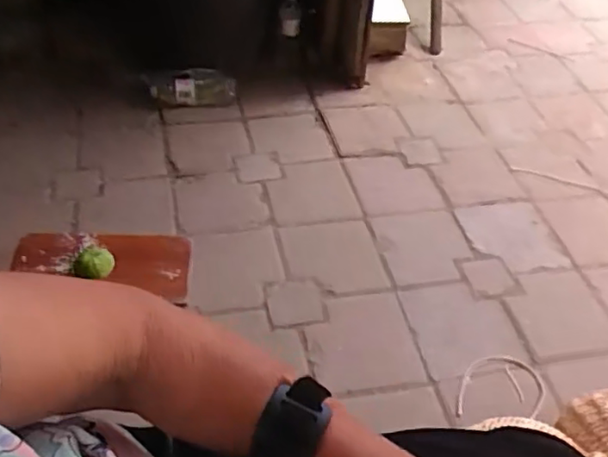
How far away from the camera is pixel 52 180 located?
1351 mm

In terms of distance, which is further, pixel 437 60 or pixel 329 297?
pixel 437 60

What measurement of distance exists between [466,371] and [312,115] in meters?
0.811

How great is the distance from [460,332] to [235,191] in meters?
0.585

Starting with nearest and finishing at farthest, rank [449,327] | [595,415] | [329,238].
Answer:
[595,415]
[449,327]
[329,238]

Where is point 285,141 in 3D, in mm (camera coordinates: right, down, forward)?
(-47, -220, 1521)

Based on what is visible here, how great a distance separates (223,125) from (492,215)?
0.722 metres

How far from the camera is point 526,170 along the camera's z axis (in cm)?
148.9

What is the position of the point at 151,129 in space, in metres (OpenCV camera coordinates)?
(-0.380, -0.245, 1.485)

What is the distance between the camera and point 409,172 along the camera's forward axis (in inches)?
56.98

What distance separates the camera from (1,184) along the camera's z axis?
1.366 m

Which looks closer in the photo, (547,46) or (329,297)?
(329,297)

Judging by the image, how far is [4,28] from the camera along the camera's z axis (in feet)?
5.142

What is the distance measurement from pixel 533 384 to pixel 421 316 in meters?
0.227

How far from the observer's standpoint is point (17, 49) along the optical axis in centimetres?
158.0

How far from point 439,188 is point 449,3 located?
1.081m

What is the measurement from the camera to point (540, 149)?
157.8 centimetres

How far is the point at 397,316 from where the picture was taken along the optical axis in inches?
44.68

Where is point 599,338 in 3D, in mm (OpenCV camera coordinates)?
(562, 208, 1134)

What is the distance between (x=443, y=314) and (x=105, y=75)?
1.078 metres

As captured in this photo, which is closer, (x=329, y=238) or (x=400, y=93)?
(x=329, y=238)

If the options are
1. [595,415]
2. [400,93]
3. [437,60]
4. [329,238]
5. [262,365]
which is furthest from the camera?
[437,60]

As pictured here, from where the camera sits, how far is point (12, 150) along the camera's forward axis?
4.637 feet
